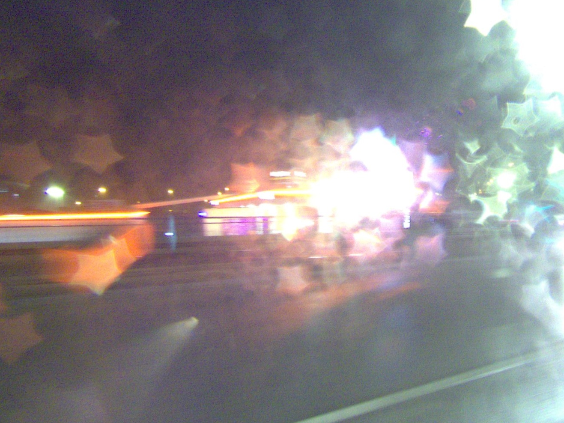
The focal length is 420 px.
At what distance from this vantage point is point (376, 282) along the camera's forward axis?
26.6 feet

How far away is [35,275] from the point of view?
849 centimetres

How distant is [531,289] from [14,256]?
29.1 feet

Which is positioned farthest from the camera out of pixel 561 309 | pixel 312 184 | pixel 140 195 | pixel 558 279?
pixel 140 195

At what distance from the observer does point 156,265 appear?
9699mm

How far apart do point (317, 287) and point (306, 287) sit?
208 millimetres

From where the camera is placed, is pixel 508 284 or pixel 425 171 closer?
pixel 508 284

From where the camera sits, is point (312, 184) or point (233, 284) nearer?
point (233, 284)

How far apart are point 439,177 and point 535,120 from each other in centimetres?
569

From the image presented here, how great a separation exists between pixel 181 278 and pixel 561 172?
19.5 metres

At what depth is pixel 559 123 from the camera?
2009 cm

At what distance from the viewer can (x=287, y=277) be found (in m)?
8.67

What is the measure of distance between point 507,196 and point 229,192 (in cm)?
3973

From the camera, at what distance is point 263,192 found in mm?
24458

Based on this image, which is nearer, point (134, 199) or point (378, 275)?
point (378, 275)

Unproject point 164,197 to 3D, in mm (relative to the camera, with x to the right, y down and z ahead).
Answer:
(-9710, -1124, 36770)

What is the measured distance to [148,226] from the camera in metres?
13.6

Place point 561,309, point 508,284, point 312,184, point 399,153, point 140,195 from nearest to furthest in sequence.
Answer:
point 561,309
point 508,284
point 399,153
point 312,184
point 140,195

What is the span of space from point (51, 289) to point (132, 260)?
413cm

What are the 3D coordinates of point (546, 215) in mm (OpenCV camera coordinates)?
(14664, 242, 21905)

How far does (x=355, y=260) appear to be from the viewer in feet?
33.4

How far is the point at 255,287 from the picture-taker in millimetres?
7655

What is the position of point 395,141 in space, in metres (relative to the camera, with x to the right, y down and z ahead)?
(3.33, -1.95, 11.98)
